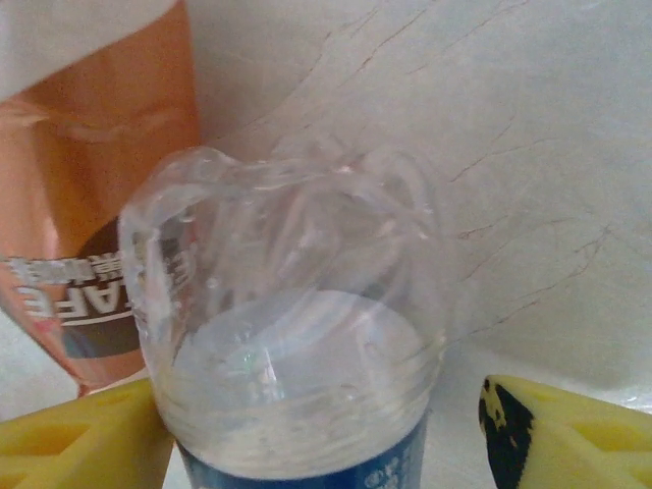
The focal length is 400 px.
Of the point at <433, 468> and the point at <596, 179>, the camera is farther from the point at <433, 468>.
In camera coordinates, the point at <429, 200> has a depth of 98 millimeters.
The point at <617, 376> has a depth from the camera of 92 millimeters.
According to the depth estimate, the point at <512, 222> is 91 millimeters from the camera.
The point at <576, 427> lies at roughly 68 millimeters from the camera.
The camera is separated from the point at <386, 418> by 71 millimeters.
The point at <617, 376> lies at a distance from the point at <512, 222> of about 43 millimeters.
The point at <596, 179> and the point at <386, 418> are 64 millimeters apart.
